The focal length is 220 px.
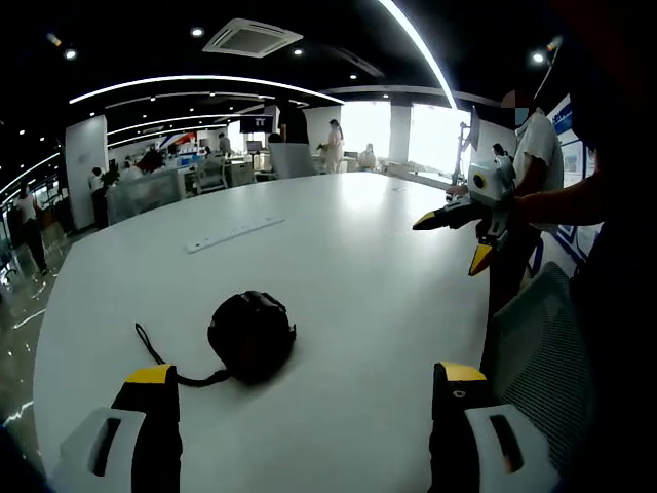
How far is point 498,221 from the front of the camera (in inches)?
8.92

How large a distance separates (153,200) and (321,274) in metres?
1.058

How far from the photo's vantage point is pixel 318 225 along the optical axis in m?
0.575

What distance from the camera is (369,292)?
33.8 centimetres

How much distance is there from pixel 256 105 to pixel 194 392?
7.498 meters

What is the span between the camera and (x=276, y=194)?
861 mm

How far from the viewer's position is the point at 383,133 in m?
4.921

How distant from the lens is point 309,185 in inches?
41.44

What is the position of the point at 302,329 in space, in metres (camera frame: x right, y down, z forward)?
(-0.019, 0.087, 0.265)

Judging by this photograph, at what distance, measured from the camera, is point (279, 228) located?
1.787 ft

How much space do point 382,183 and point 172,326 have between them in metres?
1.345

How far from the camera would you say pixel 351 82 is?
13.411ft

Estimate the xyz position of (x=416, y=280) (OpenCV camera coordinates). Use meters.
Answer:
(0.181, 0.039, 0.369)

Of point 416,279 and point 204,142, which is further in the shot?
point 204,142

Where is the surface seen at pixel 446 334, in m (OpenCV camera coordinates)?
(0.181, 0.105, 0.255)

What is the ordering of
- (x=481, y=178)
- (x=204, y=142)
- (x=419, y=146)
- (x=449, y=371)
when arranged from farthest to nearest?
1. (x=204, y=142)
2. (x=419, y=146)
3. (x=481, y=178)
4. (x=449, y=371)

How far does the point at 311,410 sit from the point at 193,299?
0.776 feet

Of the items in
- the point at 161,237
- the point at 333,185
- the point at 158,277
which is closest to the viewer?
the point at 158,277

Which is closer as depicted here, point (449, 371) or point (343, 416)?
point (449, 371)

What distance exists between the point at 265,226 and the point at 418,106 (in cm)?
569.0

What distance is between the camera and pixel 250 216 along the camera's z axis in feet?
2.039

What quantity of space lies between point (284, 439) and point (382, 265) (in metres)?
0.342

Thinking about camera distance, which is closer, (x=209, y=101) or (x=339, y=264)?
(x=339, y=264)
